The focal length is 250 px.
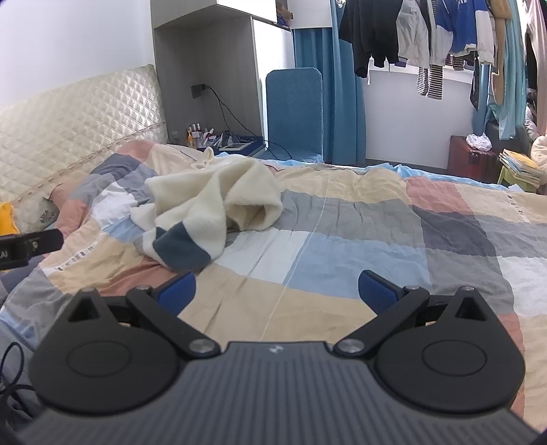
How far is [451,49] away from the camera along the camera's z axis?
103.6 cm

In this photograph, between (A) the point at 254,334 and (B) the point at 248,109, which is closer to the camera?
(A) the point at 254,334

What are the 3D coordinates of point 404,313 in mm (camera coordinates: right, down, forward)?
(40, 32, 68)

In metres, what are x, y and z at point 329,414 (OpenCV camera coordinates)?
(0.010, 0.038, 0.035)

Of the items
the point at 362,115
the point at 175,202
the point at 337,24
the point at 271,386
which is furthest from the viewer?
the point at 362,115

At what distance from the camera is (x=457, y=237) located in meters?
0.45

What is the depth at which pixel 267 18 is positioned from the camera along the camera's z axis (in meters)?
1.35

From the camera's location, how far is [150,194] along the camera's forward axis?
2.620 feet

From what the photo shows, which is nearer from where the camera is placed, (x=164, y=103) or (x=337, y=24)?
(x=164, y=103)

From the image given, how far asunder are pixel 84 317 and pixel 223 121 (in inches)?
67.67

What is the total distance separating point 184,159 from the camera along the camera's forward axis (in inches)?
37.84

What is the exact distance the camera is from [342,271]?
42.9 centimetres

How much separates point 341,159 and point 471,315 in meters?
2.29

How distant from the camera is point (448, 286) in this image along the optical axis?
1.153ft

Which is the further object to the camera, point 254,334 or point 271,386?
point 254,334

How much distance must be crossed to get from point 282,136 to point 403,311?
5.146 ft

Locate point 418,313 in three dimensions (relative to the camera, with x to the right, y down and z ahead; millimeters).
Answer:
(48, 34, 72)

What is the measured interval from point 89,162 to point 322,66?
1.94 metres

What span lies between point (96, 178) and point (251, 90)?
109.8 centimetres

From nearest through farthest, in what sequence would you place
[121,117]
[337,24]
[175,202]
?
1. [175,202]
2. [121,117]
3. [337,24]

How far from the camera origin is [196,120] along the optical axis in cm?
158.6

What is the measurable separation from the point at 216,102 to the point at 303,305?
155.5 cm

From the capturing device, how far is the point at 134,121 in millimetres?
1095
